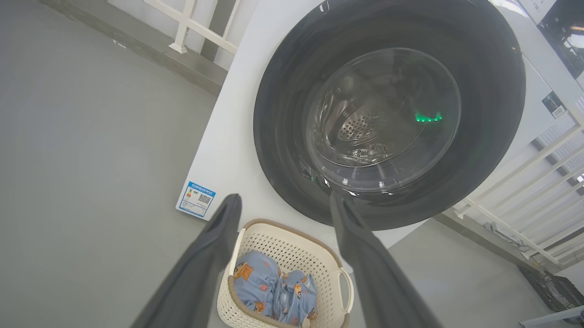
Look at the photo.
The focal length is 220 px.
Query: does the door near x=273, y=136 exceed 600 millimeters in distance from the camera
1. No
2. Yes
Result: 1
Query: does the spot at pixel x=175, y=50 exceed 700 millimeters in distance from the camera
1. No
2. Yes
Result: 2
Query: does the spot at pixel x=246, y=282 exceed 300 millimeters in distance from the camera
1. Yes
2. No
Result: 1
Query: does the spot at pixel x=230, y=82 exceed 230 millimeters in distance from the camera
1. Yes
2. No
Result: 1
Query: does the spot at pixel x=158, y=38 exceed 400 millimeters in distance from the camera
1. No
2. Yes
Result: 2
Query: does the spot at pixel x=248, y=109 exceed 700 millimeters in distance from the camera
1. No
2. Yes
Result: 1
